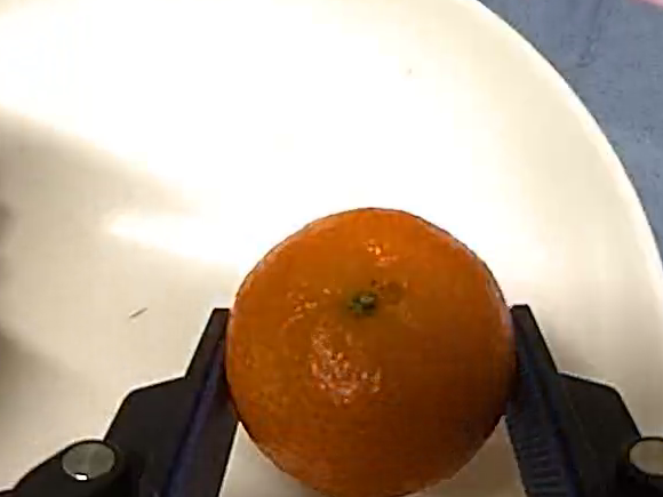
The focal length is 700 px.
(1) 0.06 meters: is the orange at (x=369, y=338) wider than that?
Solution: no
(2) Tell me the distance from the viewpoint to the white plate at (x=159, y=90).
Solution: 19.3 centimeters
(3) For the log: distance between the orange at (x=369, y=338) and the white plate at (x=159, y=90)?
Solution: 12.6 centimeters
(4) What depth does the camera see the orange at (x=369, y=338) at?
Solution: 9.1 centimeters
